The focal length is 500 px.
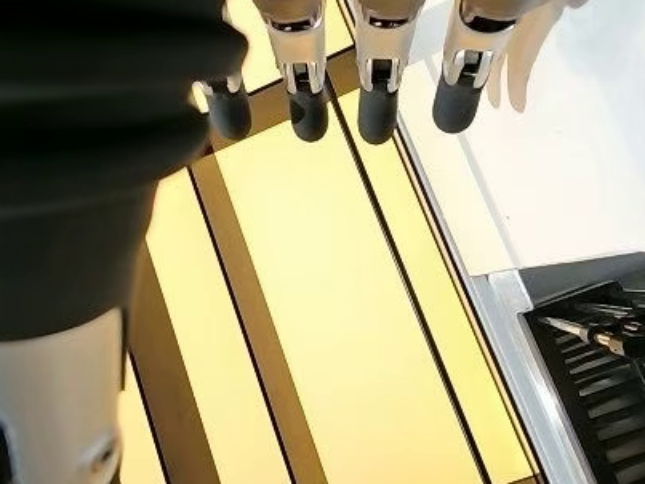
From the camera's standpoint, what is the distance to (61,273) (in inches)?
2.28

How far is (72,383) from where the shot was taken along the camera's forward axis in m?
0.065

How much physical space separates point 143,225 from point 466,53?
9.0cm

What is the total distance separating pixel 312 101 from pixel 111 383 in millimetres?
112

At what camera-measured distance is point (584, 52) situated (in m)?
0.142

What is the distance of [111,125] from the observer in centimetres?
5.6

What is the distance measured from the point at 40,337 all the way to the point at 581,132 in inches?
6.26

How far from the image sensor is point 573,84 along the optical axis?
154mm

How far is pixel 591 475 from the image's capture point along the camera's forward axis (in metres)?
0.464

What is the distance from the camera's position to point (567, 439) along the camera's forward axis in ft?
1.598

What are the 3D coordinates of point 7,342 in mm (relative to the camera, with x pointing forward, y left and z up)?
(59, 38, -12)

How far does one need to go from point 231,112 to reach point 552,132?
0.110 m

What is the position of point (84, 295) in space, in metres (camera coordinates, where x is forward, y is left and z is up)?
(0.061, 0.029, -0.007)

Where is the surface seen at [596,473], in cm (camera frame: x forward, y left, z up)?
(46.1, -24.8, -21.1)

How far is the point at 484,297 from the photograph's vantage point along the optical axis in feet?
1.786

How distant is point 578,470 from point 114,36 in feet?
1.839

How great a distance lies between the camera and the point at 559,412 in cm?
49.1

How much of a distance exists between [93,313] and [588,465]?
0.523m
